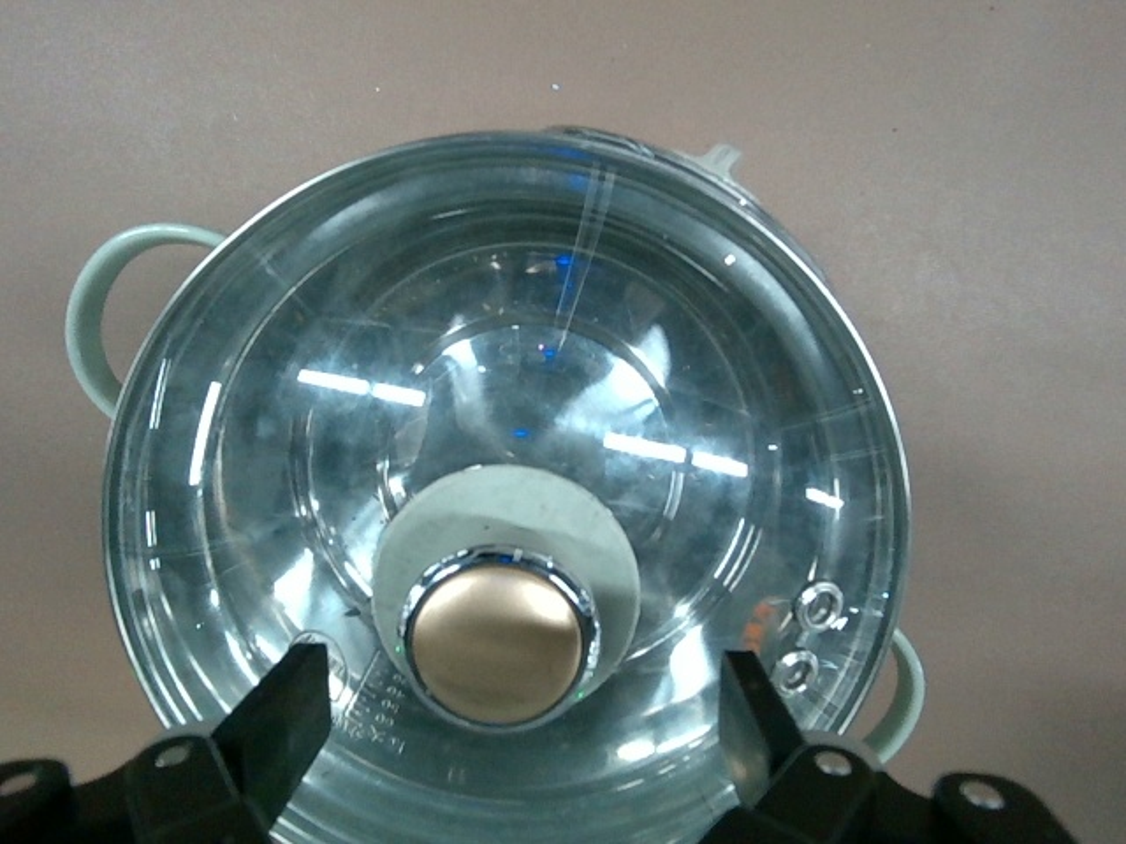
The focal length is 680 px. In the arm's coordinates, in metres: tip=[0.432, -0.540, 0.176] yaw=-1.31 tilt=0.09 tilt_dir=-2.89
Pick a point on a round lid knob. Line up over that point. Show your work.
Round lid knob: at (495, 633)
Going straight down, the gripper lands at: (525, 687)
Error right in the image ≈ -0.004 m
Error up in the image ≈ 0.023 m
Image right, in the arm's axes = (cos(yaw), sin(yaw)) = (cos(-1.31), sin(-1.31)) = (0.258, -0.966)
Image up, in the arm's axes = (-sin(yaw), cos(yaw)) = (0.966, 0.258)
Move = error right × image right + error up × image up = -0.004 × (0.258, -0.966) + 0.023 × (0.966, 0.258) = (0.021, 0.010) m
Target = tip + move = (0.432, -0.540) + (0.021, 0.010) = (0.453, -0.530) m
Length of the move = √(0.021² + 0.010²) = 0.023 m
Lined up already (within 0.02 m)? 0.023 ≥ 0.02, so no
